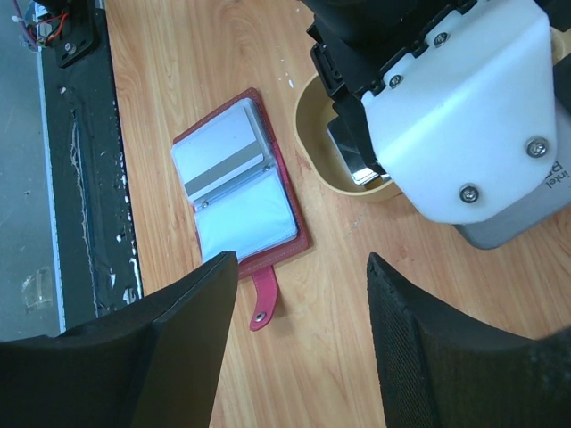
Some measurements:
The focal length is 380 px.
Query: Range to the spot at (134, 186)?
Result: 42.2 cm.
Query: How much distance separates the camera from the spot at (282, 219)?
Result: 31.3 cm.
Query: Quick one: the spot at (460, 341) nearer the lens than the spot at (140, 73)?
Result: Yes.
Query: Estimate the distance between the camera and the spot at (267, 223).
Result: 31.9 cm.
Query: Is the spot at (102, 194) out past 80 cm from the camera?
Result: No.
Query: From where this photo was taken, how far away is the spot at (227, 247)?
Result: 33.5 cm.
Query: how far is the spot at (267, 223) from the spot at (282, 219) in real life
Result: 1.4 cm.
